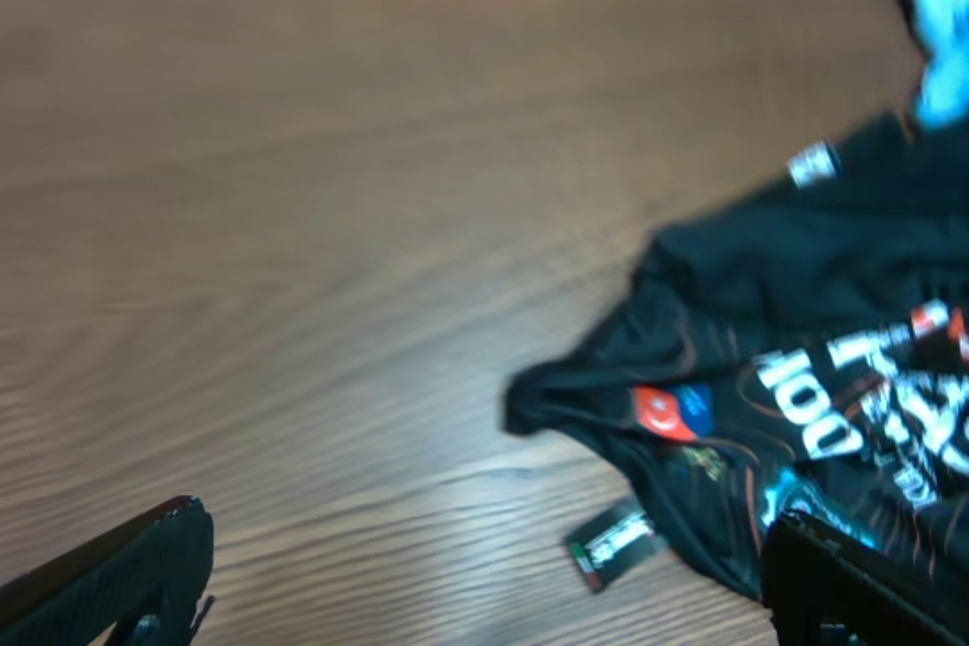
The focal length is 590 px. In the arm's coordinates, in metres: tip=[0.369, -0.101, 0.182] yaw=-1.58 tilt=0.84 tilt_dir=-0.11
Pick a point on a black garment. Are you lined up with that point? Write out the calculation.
Black garment: at (878, 427)
Spot straight below the gripper: (442, 545)
Offset right in the picture ≈ 0.227 m
Offset up in the picture ≈ 0.059 m
Picture right, in the arm's axes = (cos(yaw), sin(yaw)) = (cos(-1.58), sin(-1.58)) = (-0.009, -1.000)
Picture up, in the arm's axes = (-sin(yaw), cos(yaw)) = (1.000, -0.009)
Move = offset right × picture right + offset up × picture up = 0.227 × (-0.009, -1.000) + 0.059 × (1.000, -0.009) = (0.057, -0.228) m
New position = tip + move = (0.369, -0.101) + (0.057, -0.228) = (0.426, -0.329) m
Length of the move = √(0.057² + (-0.228)²) = 0.235 m
Lined up (within 0.02 m)? 0.235 ≥ 0.02, so no
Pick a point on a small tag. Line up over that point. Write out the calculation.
Small tag: at (616, 541)
Spot straight below the gripper: (442, 545)
Offset right in the picture ≈ 0.085 m
Offset up in the picture ≈ 0.002 m
Picture right, in the arm's axes = (cos(yaw), sin(yaw)) = (cos(-1.58), sin(-1.58)) = (-0.009, -1.000)
Picture up, in the arm's axes = (-sin(yaw), cos(yaw)) = (1.000, -0.009)
Move = offset right × picture right + offset up × picture up = 0.085 × (-0.009, -1.000) + 0.002 × (1.000, -0.009) = (0.001, -0.085) m
New position = tip + move = (0.369, -0.101) + (0.001, -0.085) = (0.370, -0.186) m
Length of the move = √(0.001² + (-0.085)²) = 0.085 m
Lined up before moving (within 0.02 m)? 0.085 ≥ 0.02, so no
